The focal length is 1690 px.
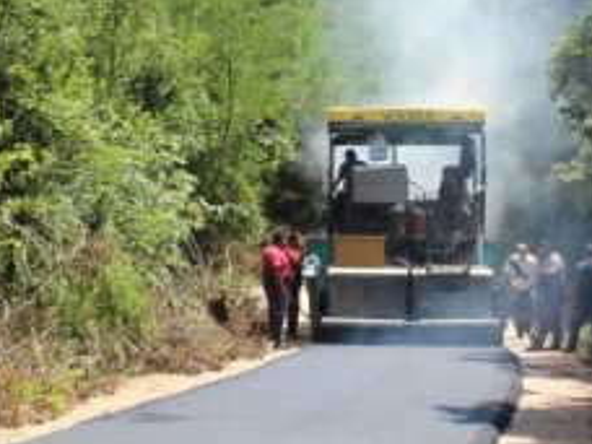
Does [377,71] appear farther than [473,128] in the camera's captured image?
Yes

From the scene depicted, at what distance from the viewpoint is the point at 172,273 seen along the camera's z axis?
23672 millimetres

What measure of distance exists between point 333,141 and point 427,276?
2946mm

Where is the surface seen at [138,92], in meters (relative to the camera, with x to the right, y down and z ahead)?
(-2.65, -2.19, 28.59)

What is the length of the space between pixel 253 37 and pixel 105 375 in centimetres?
1585

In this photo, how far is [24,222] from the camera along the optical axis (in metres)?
19.0

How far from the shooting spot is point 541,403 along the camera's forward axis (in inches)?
692

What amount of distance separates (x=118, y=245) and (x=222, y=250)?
9288 mm

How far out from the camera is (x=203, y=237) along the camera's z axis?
30758 millimetres

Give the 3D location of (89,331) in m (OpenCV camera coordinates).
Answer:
(-2.27, 1.20, 18.49)

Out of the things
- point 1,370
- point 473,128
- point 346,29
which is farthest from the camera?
point 346,29

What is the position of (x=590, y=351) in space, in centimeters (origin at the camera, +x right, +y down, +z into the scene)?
(404, 178, 2308)

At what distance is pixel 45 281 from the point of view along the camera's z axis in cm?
1803

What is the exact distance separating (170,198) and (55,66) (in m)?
2.38

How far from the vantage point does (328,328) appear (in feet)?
87.2

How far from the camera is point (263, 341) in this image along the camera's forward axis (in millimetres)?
24324

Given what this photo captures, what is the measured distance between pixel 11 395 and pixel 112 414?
93 cm

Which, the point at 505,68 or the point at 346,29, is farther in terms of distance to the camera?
the point at 346,29

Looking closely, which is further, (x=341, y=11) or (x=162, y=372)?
(x=341, y=11)

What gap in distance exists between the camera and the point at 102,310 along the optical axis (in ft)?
62.0

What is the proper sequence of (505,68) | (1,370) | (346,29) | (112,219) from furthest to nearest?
1. (346,29)
2. (505,68)
3. (112,219)
4. (1,370)

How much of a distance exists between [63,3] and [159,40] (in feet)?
23.1

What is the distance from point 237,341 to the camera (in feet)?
75.5
